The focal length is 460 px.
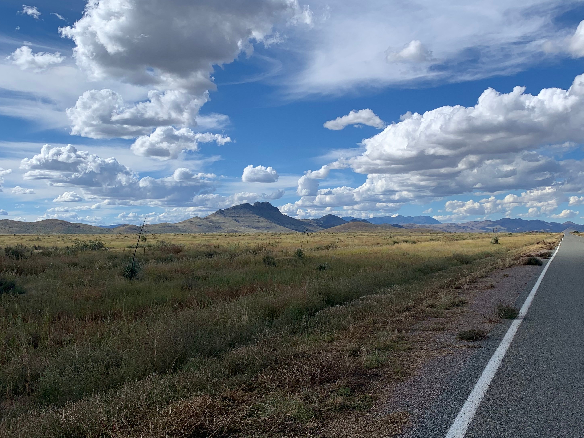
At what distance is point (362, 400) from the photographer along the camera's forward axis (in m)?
5.04

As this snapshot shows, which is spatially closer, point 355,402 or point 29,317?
point 355,402

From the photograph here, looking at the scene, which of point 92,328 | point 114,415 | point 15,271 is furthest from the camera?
point 15,271

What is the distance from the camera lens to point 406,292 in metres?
13.0

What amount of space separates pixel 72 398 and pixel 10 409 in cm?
63

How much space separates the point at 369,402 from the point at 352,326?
137 inches

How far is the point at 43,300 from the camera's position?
1177 cm

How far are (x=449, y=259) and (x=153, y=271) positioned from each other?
15211mm

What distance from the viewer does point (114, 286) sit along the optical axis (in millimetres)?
13950

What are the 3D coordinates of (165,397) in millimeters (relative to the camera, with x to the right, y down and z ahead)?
(-1357, 1926, 5137)

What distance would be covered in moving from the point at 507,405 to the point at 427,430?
1096 mm

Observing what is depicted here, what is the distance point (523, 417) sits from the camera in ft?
14.3

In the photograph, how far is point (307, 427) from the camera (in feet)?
14.2

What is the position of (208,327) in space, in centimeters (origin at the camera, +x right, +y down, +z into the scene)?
(-147, 195, 841)

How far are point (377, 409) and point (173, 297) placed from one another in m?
8.58

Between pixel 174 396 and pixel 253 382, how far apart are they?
0.94 meters

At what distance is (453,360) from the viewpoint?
6.41m

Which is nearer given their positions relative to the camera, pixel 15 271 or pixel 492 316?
pixel 492 316

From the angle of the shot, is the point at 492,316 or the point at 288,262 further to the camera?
the point at 288,262

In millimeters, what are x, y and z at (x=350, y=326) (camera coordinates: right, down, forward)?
(1089, 1980, 8546)

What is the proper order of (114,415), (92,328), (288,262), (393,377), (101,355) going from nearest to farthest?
(114,415)
(393,377)
(101,355)
(92,328)
(288,262)

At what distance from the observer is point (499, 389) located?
202 inches

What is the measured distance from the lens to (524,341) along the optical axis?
725 centimetres
